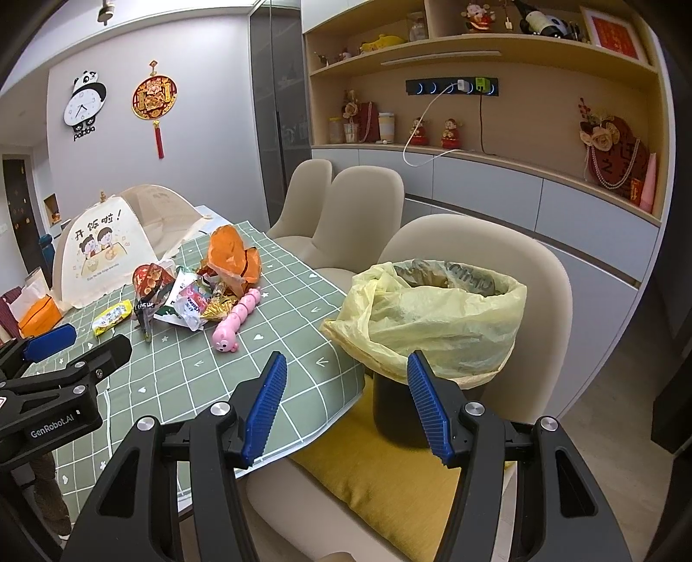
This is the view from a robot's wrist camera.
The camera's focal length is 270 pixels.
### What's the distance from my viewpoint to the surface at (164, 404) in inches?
10.4 inches

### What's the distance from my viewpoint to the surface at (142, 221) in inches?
30.4 inches

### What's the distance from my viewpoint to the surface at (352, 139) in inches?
52.2 inches

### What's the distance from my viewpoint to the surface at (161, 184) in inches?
62.7 inches

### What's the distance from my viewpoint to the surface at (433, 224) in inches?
18.1 inches

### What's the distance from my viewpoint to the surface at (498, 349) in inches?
10.4 inches

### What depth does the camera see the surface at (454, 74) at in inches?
32.7 inches

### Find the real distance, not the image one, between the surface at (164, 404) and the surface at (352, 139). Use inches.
58.3 inches

